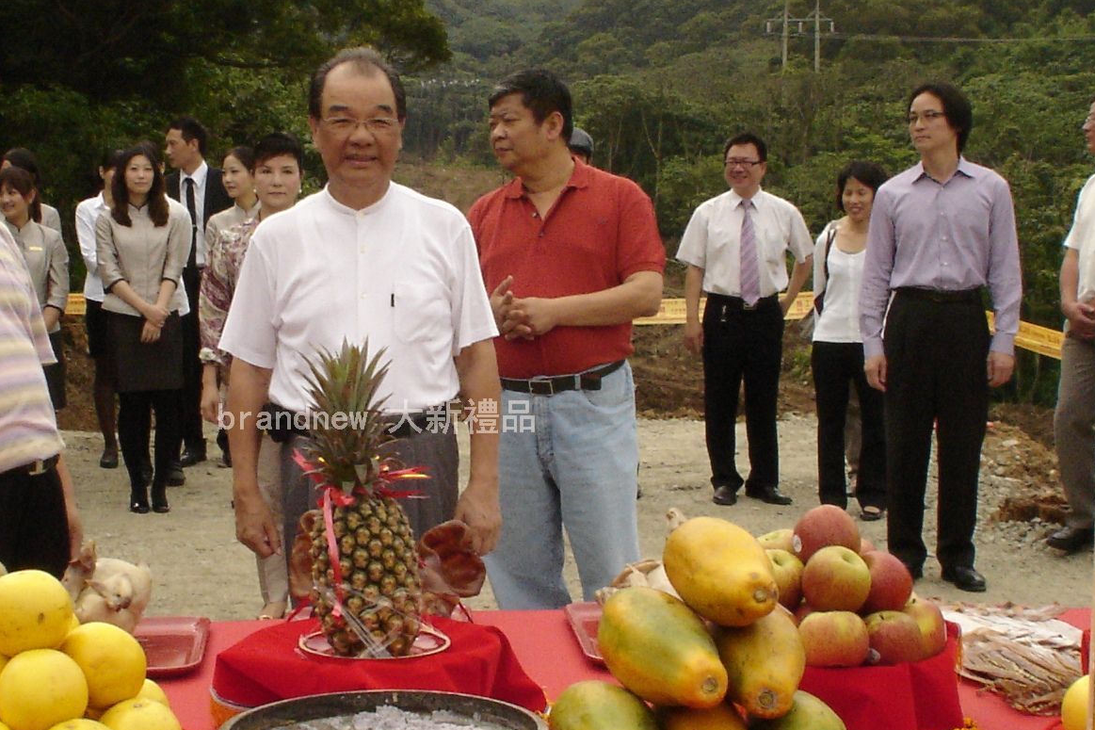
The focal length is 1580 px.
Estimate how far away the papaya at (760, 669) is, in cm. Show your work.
Opposite edges: (774, 608), (773, 719)
Real size ≈ 12.9 cm
Apparent size = sqrt((774 - 773)^2 + (719 - 608)^2) = 111 px
Distance = focal length * real size / apparent size = 1580 * 12.9 / 111 = 183.6 cm
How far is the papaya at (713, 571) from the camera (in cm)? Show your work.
Opposite edges: (665, 570), (772, 570)
Real size ≈ 12.5 cm
Apparent size = 772 - 665 = 107 px
Distance = focal length * real size / apparent size = 1580 * 12.5 / 107 = 184.6 cm
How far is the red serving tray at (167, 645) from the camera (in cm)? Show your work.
Opposite edges: (133, 634), (209, 634)
Real size ≈ 13.8 cm
Apparent size = 209 - 133 = 76 px
Distance = focal length * real size / apparent size = 1580 * 13.8 / 76 = 286.9 cm
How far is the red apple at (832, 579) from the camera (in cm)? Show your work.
Opposite edges: (801, 579), (871, 579)
Real size ≈ 9.8 cm
Apparent size = 871 - 801 = 70 px
Distance = focal length * real size / apparent size = 1580 * 9.8 / 70 = 221.2 cm
